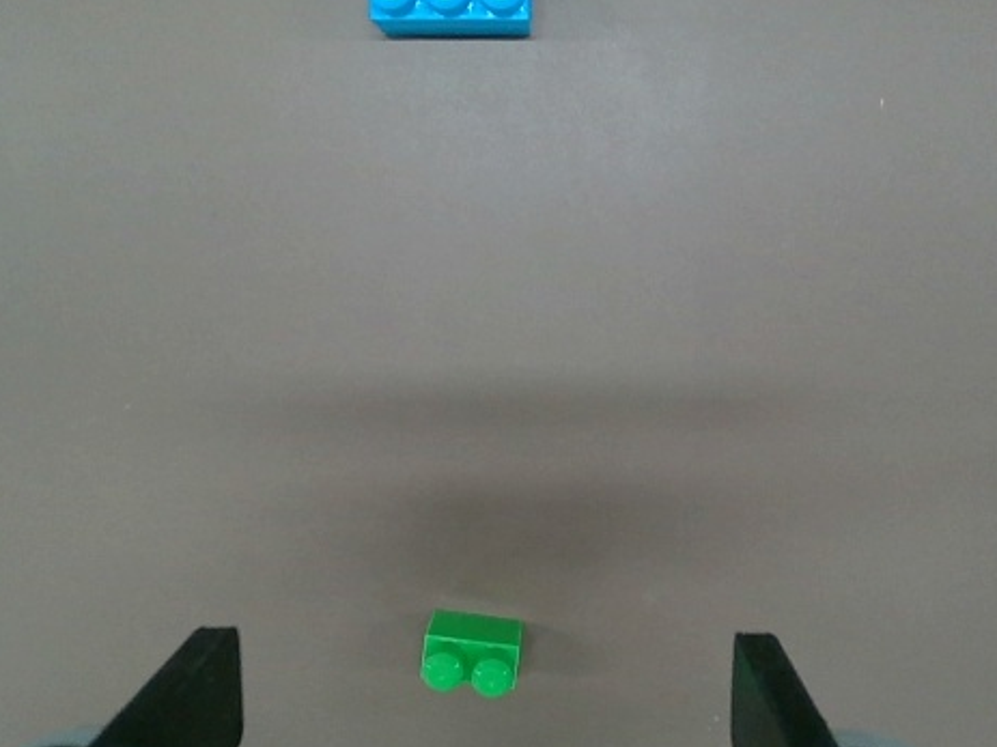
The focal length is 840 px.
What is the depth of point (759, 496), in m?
0.565
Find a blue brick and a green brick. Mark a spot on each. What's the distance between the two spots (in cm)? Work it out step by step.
Blue brick: at (442, 1), depth: about 47.7 cm
Green brick: at (472, 649), depth: about 54.0 cm
Gap in the image plane: about 39.6 cm
Depth gap = 54.0 - 47.7 = 6.3 cm
Straight-line distance = sqrt(gap in the image plane^2 + depth gap^2) = sqrt(39.6^2 + 6.3^2) = 40.1 cm
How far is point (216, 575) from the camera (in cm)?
57.6
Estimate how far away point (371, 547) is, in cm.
57.2
